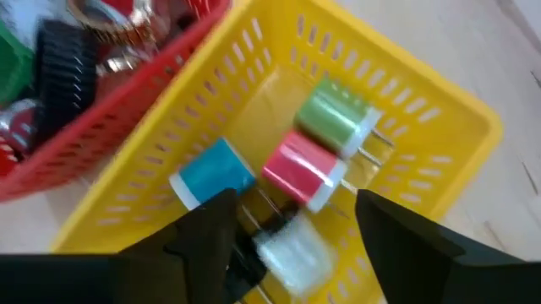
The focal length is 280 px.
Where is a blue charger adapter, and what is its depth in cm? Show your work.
Pixel: (211, 172)
Edge pixels: (182, 203), (240, 157)
Apparent span = sqrt((240 - 182)**2 + (203 - 157)**2) = 74 px
Actual span ~ 3.3 cm
Depth = focal length * actual span / apparent span = 280 * 3.3 / 74 = 12.5 cm
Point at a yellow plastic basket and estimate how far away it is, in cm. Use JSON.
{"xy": [406, 100], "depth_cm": 12.1}
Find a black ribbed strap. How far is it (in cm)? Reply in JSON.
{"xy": [65, 58], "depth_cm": 11.8}
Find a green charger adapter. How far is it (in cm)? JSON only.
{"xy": [333, 114], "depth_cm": 13.1}
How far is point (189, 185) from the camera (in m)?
0.121
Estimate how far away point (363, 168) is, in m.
0.155
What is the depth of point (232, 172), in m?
0.122
